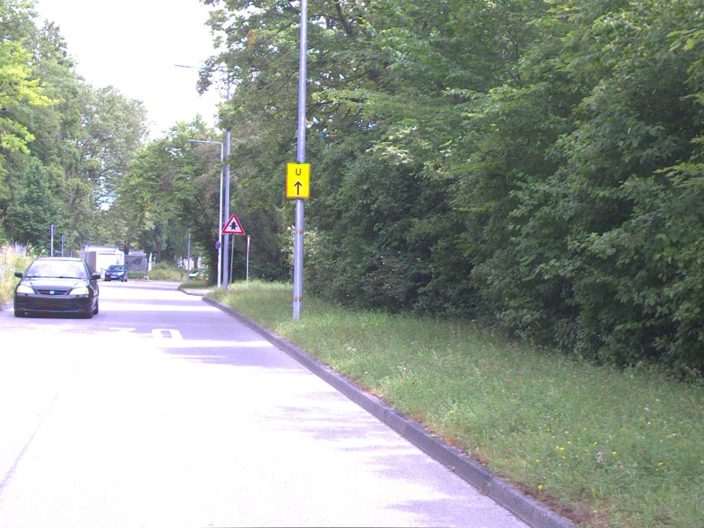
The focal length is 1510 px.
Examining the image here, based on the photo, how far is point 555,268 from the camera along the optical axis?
16454mm

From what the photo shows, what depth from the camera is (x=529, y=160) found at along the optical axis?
64.8 feet

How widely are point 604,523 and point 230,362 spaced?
13194mm

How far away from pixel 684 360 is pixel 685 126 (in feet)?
7.60

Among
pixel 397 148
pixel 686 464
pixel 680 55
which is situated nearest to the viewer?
pixel 686 464

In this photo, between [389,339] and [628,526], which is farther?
[389,339]

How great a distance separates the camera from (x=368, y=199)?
2704cm

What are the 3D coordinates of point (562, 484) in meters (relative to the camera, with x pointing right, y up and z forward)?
(1.17, -1.22, 8.40)

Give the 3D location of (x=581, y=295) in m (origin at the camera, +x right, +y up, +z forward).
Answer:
(2.85, -0.39, 18.78)

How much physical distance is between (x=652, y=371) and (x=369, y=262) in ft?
43.6

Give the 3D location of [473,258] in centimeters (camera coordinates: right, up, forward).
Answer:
(200, 9, 2491)

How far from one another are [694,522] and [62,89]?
70152 mm

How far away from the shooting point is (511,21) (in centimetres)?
2098

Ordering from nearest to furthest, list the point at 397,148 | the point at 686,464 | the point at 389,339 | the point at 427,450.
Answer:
the point at 686,464
the point at 427,450
the point at 389,339
the point at 397,148

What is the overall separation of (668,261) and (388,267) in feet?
45.0

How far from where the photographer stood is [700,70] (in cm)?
1343

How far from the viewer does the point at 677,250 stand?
1382 centimetres

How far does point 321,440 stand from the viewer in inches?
476

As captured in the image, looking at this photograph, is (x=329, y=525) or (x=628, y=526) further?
(x=329, y=525)

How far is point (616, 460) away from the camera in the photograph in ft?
26.6

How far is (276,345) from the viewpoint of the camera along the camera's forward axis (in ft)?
78.9

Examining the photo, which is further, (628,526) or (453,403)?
(453,403)

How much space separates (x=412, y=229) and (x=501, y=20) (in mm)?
6586
